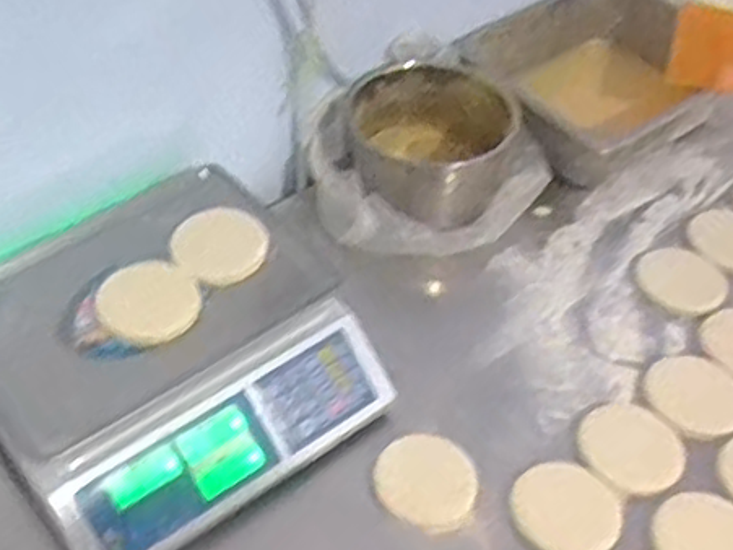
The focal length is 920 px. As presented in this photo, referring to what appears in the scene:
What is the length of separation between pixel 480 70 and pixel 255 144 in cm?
30.1

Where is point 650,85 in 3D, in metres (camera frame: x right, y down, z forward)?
(0.394, -0.263, 1.321)

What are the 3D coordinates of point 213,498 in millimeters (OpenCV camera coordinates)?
(-136, 200, 814)

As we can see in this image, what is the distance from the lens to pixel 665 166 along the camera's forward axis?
123.6 cm

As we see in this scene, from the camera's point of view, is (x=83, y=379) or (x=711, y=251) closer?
(x=83, y=379)

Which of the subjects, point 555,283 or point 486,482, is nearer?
point 486,482

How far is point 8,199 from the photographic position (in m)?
1.06

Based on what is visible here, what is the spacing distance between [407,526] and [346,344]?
7.05 inches

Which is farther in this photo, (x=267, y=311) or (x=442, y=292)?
(x=442, y=292)

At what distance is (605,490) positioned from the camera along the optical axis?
0.87 m

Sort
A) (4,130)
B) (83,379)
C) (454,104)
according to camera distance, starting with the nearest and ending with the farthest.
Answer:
(83,379)
(4,130)
(454,104)

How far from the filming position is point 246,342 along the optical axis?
2.854ft

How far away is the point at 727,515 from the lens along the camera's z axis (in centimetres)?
87.8

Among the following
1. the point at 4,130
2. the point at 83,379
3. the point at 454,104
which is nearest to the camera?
the point at 83,379

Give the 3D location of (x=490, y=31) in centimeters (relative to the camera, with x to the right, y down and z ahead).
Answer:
(18.1, -35.9, 138.5)

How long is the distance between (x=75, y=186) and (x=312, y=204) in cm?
28.6

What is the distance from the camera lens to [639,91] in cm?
133.1

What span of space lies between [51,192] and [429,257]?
455mm

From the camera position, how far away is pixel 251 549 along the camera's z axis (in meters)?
0.84

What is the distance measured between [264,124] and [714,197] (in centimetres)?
57.1

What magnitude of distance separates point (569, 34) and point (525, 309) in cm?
50.8

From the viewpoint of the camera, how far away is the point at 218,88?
3.428ft

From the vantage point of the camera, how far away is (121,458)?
779mm
